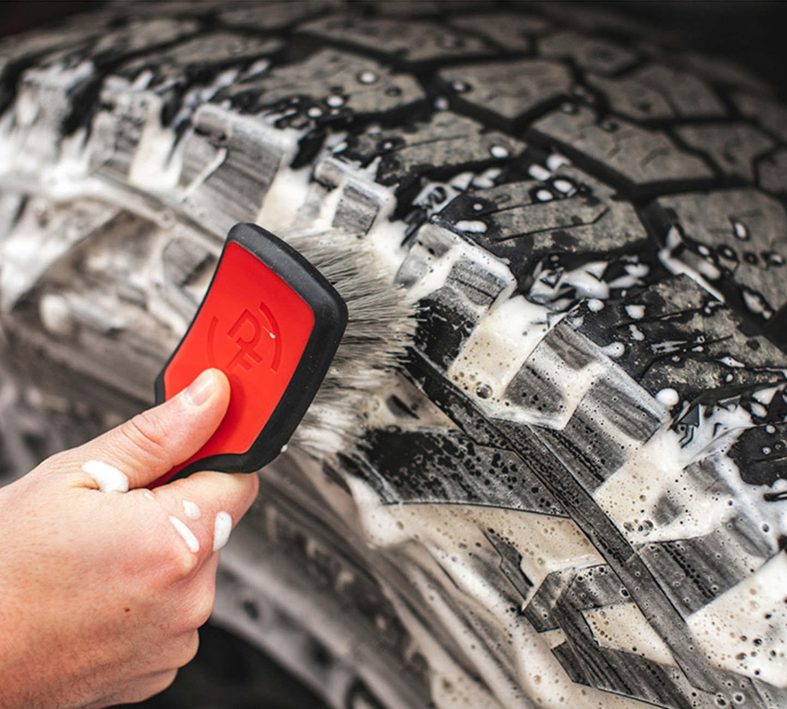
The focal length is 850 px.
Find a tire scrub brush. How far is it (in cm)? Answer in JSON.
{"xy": [256, 349], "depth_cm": 30.6}
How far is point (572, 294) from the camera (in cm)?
30.5
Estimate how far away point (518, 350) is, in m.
0.294
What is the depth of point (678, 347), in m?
0.291
